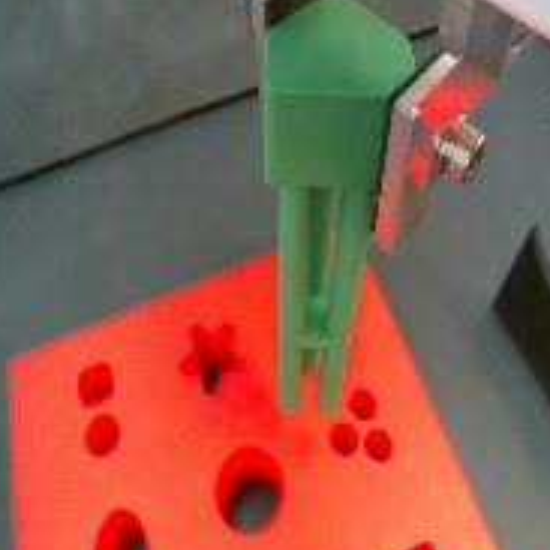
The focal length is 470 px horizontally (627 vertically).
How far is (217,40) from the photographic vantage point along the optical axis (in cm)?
44.7

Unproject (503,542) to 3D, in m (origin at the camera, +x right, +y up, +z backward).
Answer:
(0.145, -0.127, -0.289)

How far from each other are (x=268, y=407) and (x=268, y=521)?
0.059 meters

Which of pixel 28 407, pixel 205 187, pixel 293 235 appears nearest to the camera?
pixel 293 235

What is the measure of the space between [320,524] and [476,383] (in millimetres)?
155

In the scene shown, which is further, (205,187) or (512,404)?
(205,187)

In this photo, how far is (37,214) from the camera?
1.345ft

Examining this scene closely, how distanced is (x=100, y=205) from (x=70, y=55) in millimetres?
102

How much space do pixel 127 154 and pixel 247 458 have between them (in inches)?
10.10

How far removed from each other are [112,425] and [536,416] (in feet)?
0.933

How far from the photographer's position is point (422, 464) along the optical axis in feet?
0.861

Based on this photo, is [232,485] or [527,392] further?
[527,392]

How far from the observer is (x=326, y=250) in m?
0.194

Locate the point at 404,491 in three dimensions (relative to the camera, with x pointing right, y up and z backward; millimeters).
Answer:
(72, -90, -257)

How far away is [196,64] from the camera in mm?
446

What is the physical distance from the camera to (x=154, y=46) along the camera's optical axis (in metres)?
0.433

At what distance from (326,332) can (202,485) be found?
0.110 metres

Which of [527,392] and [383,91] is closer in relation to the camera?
[383,91]

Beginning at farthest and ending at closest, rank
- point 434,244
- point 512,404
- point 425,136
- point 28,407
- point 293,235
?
point 434,244 > point 512,404 > point 28,407 > point 293,235 > point 425,136

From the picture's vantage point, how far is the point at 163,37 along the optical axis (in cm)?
43.4

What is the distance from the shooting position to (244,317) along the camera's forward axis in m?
0.306

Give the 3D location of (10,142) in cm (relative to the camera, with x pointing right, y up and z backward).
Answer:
(-22.5, 8.5, -41.3)

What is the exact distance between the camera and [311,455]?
0.876ft
